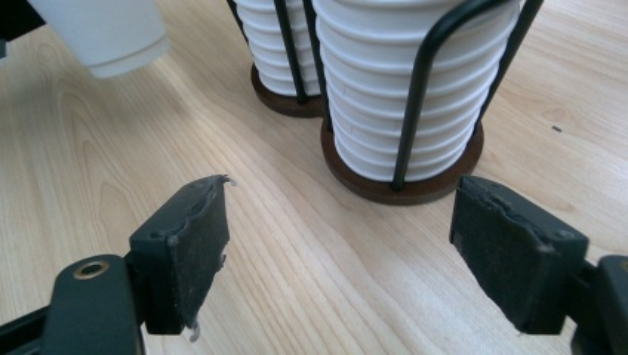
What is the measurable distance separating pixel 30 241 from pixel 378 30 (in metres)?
0.277

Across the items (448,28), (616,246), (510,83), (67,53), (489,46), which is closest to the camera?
(448,28)

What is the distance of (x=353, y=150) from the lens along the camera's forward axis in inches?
7.55

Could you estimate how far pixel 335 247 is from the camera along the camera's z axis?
0.194 meters

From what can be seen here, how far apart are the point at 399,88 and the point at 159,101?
242 millimetres

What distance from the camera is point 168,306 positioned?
6.7 cm

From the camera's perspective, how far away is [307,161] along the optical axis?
232mm

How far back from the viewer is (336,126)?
194 millimetres

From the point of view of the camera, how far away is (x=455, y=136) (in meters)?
0.171

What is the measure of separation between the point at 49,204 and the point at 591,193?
0.375 m

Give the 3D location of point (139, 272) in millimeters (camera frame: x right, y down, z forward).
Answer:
(-36, 20, 66)

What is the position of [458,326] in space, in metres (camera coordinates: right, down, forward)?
(0.073, 0.075, 0.162)

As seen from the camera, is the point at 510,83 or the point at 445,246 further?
the point at 510,83

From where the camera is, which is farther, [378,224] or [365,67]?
[378,224]

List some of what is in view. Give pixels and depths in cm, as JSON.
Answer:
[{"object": "held cup", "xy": [102, 30], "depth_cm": 20.3}]

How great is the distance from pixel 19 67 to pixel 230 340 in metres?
0.413

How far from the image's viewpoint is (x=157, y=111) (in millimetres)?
289

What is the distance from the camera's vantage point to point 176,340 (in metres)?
0.179
